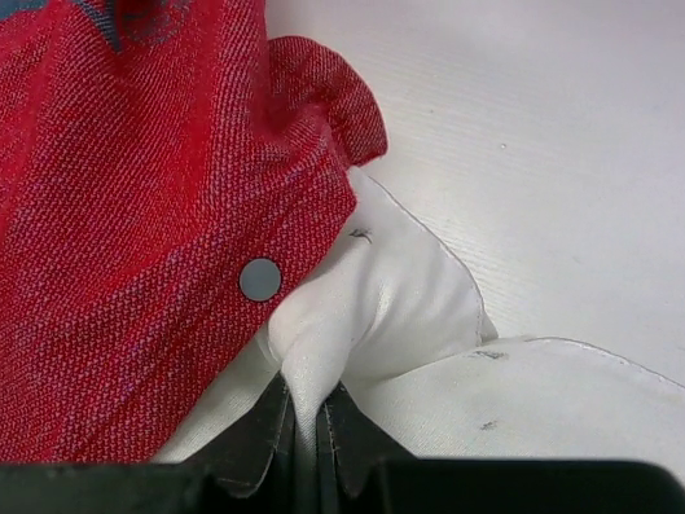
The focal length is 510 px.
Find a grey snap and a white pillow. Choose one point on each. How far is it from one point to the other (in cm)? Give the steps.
Grey snap: pixel (260, 277), depth ~ 14.1 cm
White pillow: pixel (415, 298), depth ~ 15.5 cm
Gap in the image plane ~ 4.6 cm
Depth gap = 15.5 - 14.1 = 1.4 cm
Distance = sqrt(gap in the image plane**2 + depth gap**2) = sqrt(4.6**2 + 1.4**2) = 4.8 cm
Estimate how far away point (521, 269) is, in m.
0.288
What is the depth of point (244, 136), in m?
0.151
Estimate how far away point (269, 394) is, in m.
0.118
